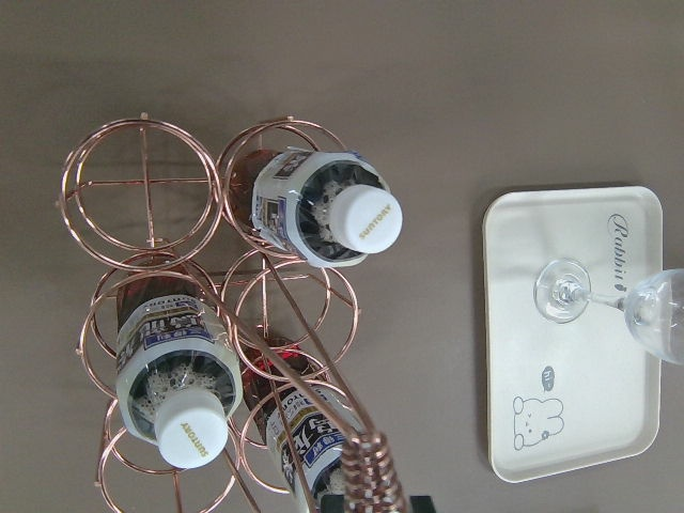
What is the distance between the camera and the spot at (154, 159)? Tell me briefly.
About 416 millimeters.
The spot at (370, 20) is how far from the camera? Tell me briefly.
Close to 456 millimeters.
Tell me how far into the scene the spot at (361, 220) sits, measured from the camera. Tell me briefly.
About 252 millimeters from the camera.
